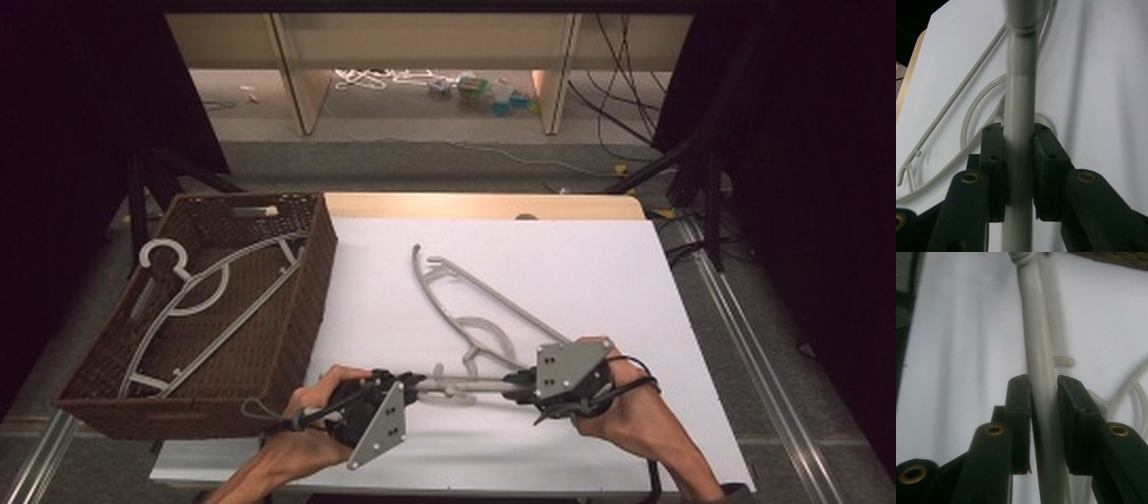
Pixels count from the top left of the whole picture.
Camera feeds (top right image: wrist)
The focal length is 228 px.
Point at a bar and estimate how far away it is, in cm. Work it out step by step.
Position in the image: (1018, 105)
Edges: (1004, 125), (1032, 126)
Size in pixels = sqrt((1032 - 1004)^2 + (126 - 125)^2) = 28 px
Physical size ≈ 1.2 cm
Distance = focal length * physical size / size in pixels = 228 * 1.2 / 28 = 9.8 cm
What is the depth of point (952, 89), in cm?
37.4
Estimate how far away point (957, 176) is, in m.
0.073
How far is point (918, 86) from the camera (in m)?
0.469
